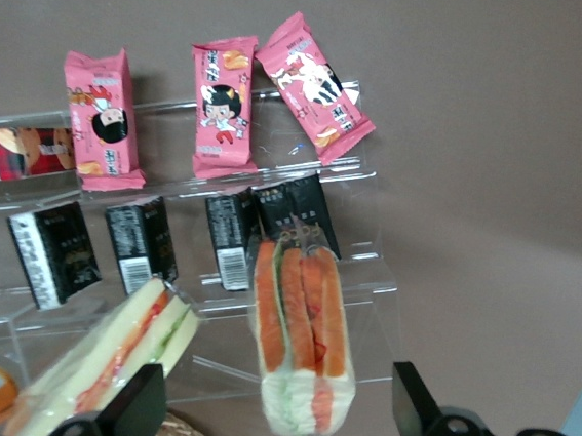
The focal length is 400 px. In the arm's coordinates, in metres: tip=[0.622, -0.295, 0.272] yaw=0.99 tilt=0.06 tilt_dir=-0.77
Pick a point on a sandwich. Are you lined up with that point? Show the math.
Sandwich: pixel (302, 333)
Where the gripper would land: (291, 307)
Gap right in the image ≈ 0.006 m
Gap up in the image ≈ -0.008 m
Image right, in the arm's axes = (cos(yaw), sin(yaw)) = (cos(0.99), sin(0.99)) = (0.549, 0.836)
Image up, in the arm's axes = (-sin(yaw), cos(yaw)) = (-0.836, 0.549)
Move = gap right * image right + gap up * image up = 0.006 * (0.549, 0.836) + (-0.008) * (-0.836, 0.549) = (0.010, 0.001) m
Target = tip + move = (0.622, -0.295) + (0.010, 0.001) = (0.632, -0.294) m
Distance to move = sqrt(0.010^2 + 0.001^2) = 0.010 m
Lined up (within 0.02 m)? 0.010 < 0.02, so yes
